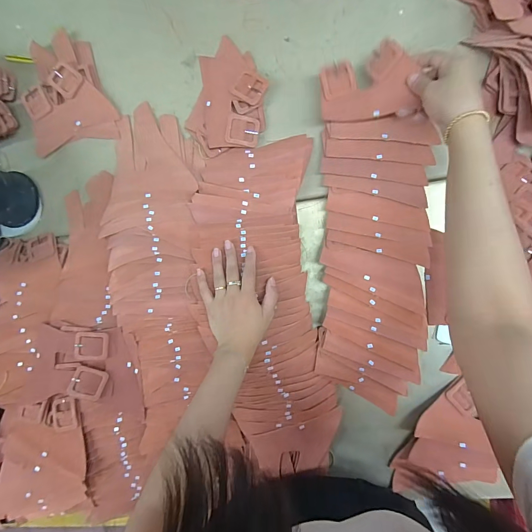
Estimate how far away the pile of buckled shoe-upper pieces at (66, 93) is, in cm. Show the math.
Edges: (59, 29), (89, 138)
Real size ≈ 19.6 cm
Size in the image = √((89 - 59)² + (138 - 29)²) = 113 px
Focal length ≈ 320 px
Distance = focal length · real size / size in the image = 320 · 19.6 / 113 = 55.5 cm
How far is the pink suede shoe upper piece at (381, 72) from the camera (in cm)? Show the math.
Edges: (321, 70), (418, 70)
Real size ≈ 13.7 cm
Size in the image = 418 - 321 = 97 px
Distance = focal length · real size / size in the image = 320 · 13.7 / 97 = 45.2 cm
